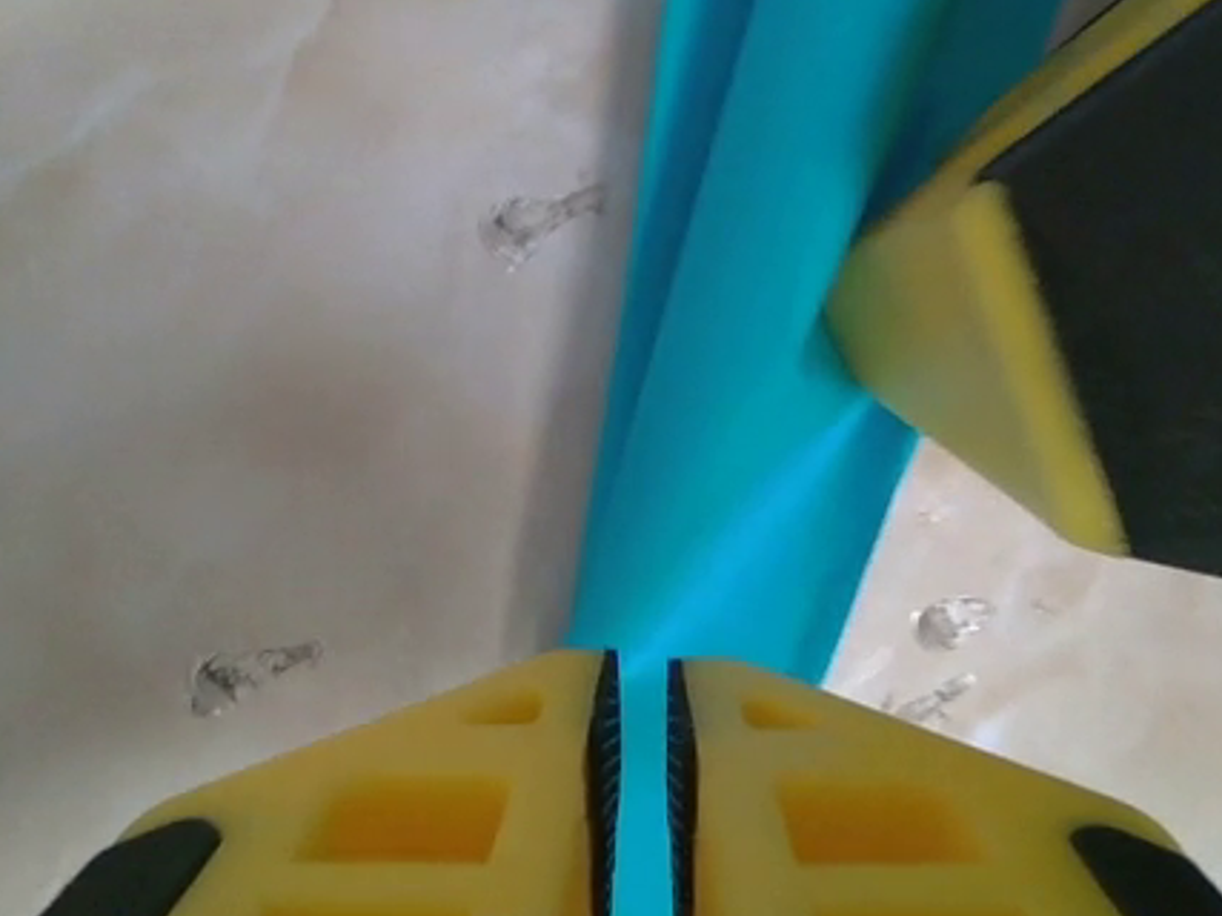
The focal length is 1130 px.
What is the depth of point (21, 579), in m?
0.104
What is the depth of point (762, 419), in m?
0.119
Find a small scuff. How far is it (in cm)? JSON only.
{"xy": [227, 676], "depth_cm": 11.1}
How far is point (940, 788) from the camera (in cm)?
7.0
